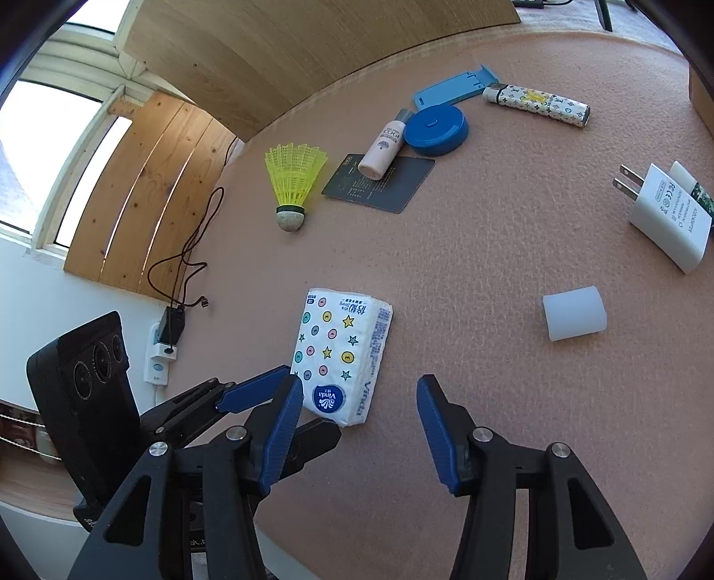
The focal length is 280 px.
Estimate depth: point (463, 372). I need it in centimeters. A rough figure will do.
13 centimeters.
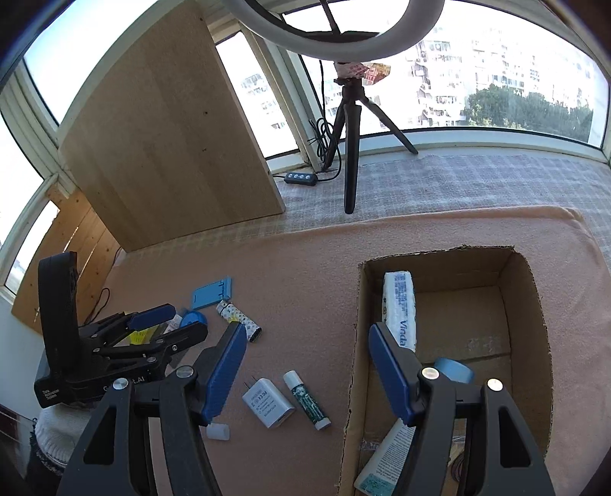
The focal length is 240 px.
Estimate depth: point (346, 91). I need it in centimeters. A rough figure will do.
25 centimeters.
